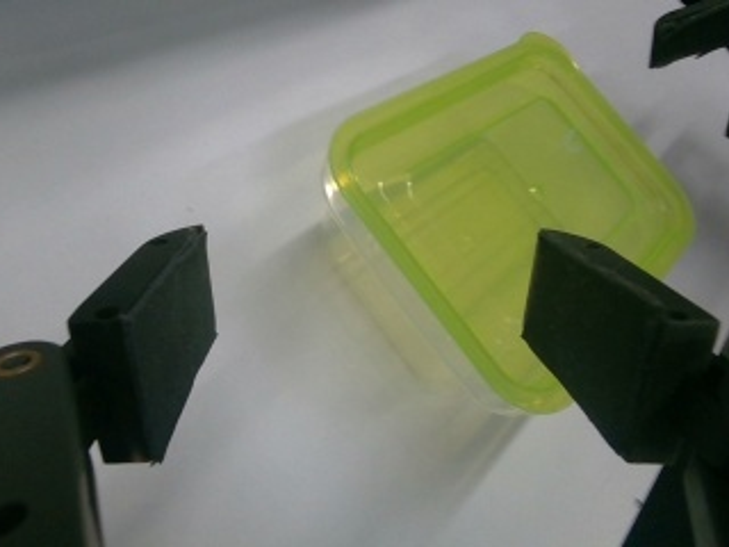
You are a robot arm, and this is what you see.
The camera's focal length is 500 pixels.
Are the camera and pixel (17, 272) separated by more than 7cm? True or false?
True.
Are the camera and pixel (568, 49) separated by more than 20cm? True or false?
True.
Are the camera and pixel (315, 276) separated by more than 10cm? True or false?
True.
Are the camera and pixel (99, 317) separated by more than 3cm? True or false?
True.
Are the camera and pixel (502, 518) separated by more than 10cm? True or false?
True.
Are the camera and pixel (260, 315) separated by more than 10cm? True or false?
True.
